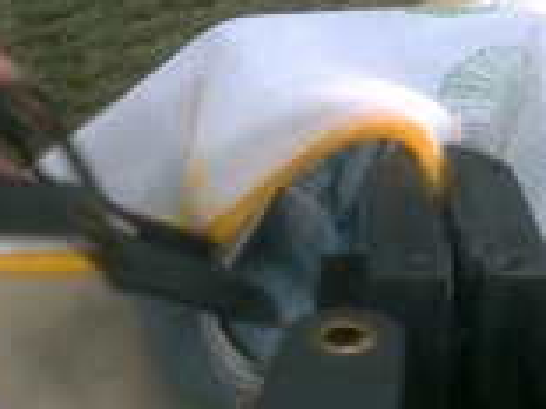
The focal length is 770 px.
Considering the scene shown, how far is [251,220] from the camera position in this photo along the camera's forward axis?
0.161 metres

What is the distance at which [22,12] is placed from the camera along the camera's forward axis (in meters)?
0.262

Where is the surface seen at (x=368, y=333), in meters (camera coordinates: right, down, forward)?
(0.009, 0.012, 0.071)

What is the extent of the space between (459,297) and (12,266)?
259mm

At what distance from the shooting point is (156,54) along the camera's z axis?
0.314 metres

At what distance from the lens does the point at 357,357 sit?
0.068 m

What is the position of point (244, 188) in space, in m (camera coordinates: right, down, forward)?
(-0.005, -0.003, 0.157)

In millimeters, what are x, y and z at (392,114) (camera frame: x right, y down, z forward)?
(20, -15, 127)

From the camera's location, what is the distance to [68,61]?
28.9 cm

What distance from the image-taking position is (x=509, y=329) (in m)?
0.077

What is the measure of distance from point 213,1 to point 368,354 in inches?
10.38

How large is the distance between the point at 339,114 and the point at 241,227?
39 mm

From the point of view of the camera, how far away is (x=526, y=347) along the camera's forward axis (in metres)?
0.077

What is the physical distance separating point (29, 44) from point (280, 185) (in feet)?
0.517

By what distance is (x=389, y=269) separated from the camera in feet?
0.258

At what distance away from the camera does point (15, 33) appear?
10.50 inches
